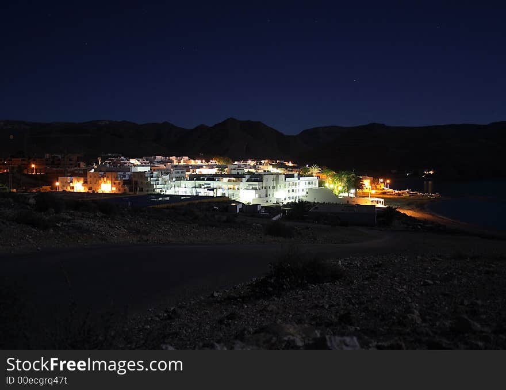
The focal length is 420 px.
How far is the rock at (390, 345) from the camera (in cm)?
459.4
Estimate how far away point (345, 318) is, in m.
5.742
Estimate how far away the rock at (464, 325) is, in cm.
503.5
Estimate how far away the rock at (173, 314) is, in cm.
662.9
